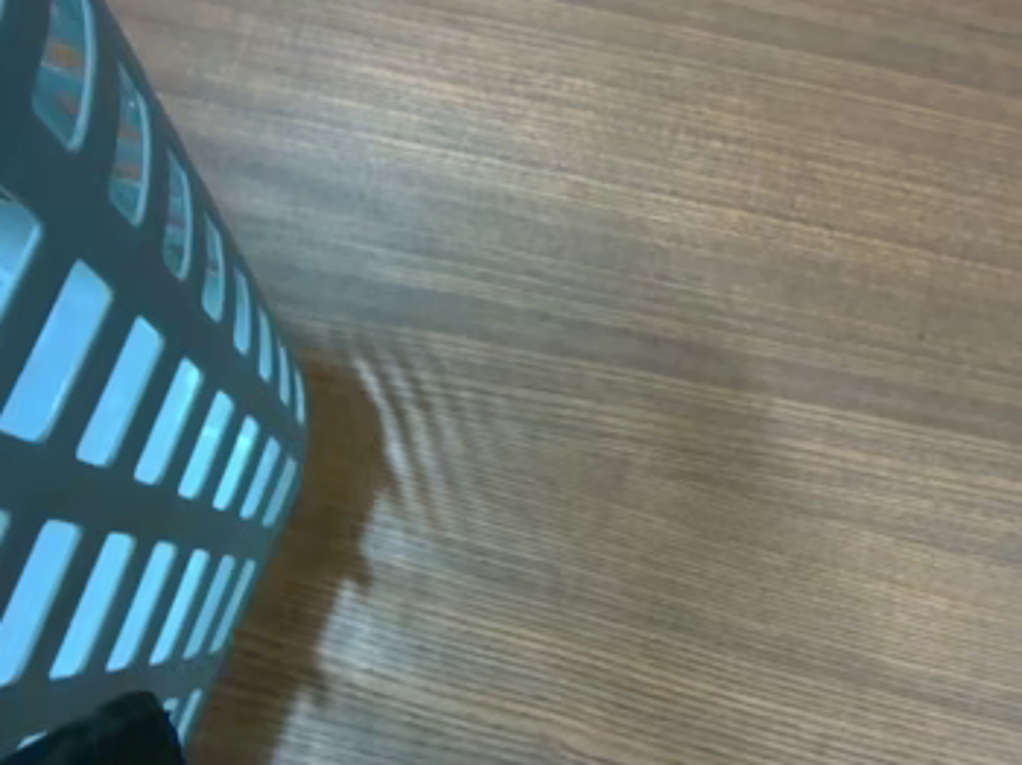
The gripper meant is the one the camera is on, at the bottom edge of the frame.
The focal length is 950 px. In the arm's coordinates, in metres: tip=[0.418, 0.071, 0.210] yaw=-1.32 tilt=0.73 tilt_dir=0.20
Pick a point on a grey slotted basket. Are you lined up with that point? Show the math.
Grey slotted basket: at (16, 381)
Spot straight below the gripper: (617, 694)
Gap right in the image ≈ -0.086 m
Gap up in the image ≈ 0.045 m
Image right, in the arm's axes = (cos(yaw), sin(yaw)) = (cos(-1.32), sin(-1.32)) = (0.248, -0.969)
Image up, in the arm's axes = (-sin(yaw), cos(yaw)) = (0.969, 0.248)
Move = gap right × image right + gap up × image up = -0.086 × (0.248, -0.969) + 0.045 × (0.969, 0.248) = (0.022, 0.094) m
Goal = tip + move = (0.418, 0.071) + (0.022, 0.094) = (0.440, 0.165) m
Length of the move = √(0.022² + 0.094²) = 0.097 m
Lined up (within 0.02 m)? 0.097 ≥ 0.02, so no
